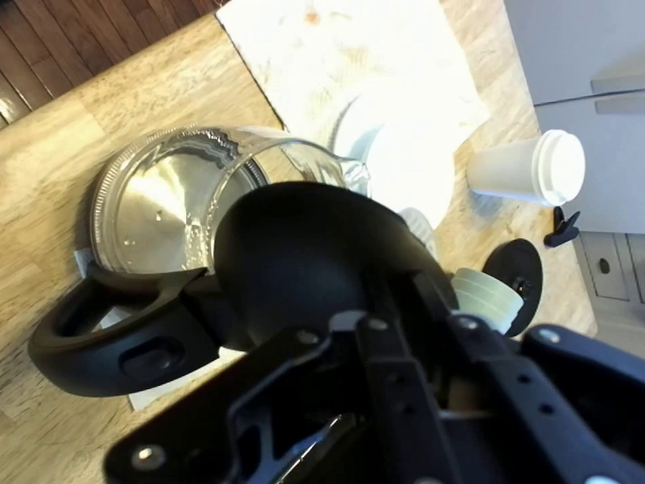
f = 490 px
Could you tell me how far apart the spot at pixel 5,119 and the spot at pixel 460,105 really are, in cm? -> Roughly 100.8 cm in a straight line.
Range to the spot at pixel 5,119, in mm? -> It's roughly 1094 mm from the lens.
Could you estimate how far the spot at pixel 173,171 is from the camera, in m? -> I'd say 0.376 m.
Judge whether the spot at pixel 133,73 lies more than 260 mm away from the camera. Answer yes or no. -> Yes.
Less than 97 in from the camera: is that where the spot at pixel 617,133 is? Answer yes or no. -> Yes.
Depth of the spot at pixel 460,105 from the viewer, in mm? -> 636 mm, roughly.
